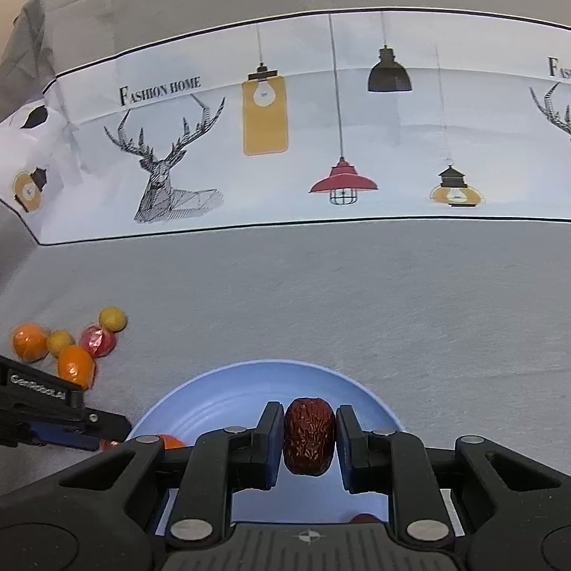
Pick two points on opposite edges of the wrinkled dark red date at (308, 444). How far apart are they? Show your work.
Physical span ≈ 2.7 cm
Edges: (308, 475), (310, 398)
Span in the image = sqrt((310 - 308)^2 + (475 - 398)^2) = 77 px
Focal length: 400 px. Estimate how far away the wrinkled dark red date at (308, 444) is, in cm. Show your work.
Depth = focal length * physical span / span in the image = 400 * 2.7 / 77 = 14.0 cm
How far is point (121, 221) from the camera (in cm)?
49.1
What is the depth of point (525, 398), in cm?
26.3
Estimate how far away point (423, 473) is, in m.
0.077
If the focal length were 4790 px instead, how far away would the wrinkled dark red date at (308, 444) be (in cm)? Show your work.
Depth = focal length * physical span / span in the image = 4790 * 2.7 / 77 = 168.0 cm
